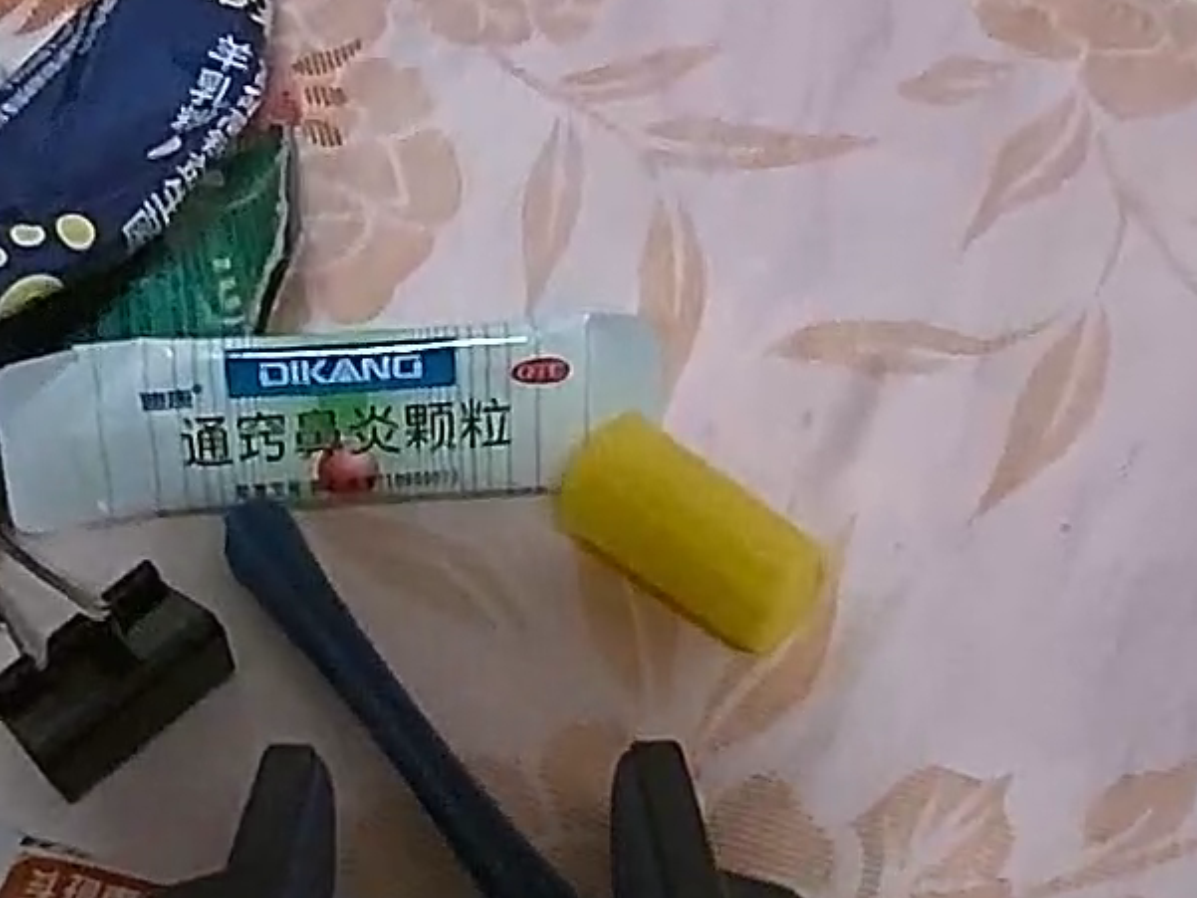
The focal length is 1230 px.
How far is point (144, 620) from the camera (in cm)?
12.6
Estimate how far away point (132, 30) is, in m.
0.173
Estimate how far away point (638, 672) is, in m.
0.131
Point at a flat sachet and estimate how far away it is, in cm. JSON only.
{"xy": [24, 893], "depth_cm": 11.1}
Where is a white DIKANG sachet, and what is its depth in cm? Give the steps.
Position in the image: (331, 415)
Edges: (323, 336), (335, 501)
Size in the image = sqrt((335 - 323)^2 + (501 - 336)^2) = 165 px
Real size ≈ 2.0 cm
Depth = focal length * real size / size in the image = 1230 * 2.0 / 165 = 14.9 cm
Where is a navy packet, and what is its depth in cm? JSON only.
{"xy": [6, 259], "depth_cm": 13.4}
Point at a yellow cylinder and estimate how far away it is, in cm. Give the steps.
Position in the image: (686, 534)
Edges: (572, 456), (808, 620)
Size in the image = sqrt((808 - 572)^2 + (620 - 456)^2) = 287 px
Real size ≈ 3.2 cm
Depth = focal length * real size / size in the image = 1230 * 3.2 / 287 = 13.7 cm
